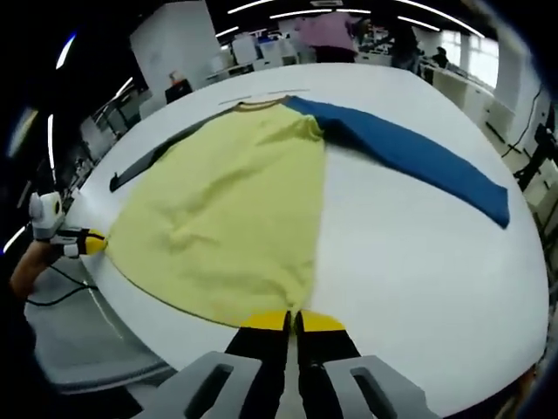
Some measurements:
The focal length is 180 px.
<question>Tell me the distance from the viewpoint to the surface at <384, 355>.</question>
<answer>about 3.4 in</answer>
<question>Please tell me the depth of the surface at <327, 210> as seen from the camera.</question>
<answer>about 6.2 in</answer>
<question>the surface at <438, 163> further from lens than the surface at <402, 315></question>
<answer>yes</answer>
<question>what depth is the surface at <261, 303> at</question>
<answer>about 4.8 in</answer>
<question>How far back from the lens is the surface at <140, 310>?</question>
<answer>about 5.2 in</answer>
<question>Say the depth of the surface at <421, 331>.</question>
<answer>about 3.4 in</answer>
